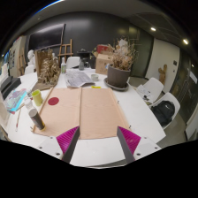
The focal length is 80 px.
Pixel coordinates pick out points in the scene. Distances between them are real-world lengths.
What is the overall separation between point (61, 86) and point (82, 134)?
0.511 m

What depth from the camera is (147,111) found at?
1.756 feet

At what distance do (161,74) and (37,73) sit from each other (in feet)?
13.230

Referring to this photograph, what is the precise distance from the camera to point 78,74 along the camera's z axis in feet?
2.954

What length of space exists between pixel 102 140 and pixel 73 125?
0.552 ft

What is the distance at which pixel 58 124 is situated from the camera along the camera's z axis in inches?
14.37

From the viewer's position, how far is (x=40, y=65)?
22.68 inches

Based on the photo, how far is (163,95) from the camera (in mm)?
888

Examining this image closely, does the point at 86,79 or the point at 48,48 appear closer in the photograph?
the point at 86,79

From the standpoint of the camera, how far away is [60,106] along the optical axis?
0.470 metres

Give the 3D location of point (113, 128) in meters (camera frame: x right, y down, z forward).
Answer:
(0.077, 0.163, 0.394)

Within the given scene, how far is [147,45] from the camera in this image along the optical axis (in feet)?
8.238

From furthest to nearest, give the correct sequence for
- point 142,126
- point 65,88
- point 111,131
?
point 65,88, point 142,126, point 111,131

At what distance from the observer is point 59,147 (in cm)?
7.0

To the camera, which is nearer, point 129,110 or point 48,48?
point 129,110

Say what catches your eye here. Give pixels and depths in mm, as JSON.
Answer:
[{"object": "dark pot", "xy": [118, 78], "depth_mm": 667}, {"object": "bottle", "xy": [35, 118], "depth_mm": 242}, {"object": "white table", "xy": [146, 113], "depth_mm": 517}, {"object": "dry plant", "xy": [122, 55], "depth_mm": 648}, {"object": "tan mat", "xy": [88, 111], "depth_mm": 477}, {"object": "red disc", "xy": [53, 101], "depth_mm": 493}]

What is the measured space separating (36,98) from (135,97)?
2.687 feet

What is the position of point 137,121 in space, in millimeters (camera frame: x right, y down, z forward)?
(250, 151, 449)
